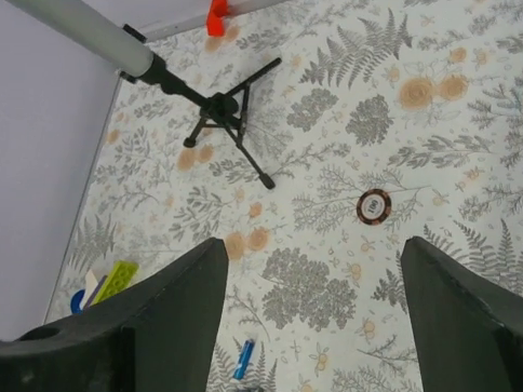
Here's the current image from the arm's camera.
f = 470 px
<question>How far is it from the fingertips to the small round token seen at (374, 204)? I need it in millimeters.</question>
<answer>349 millimeters</answer>
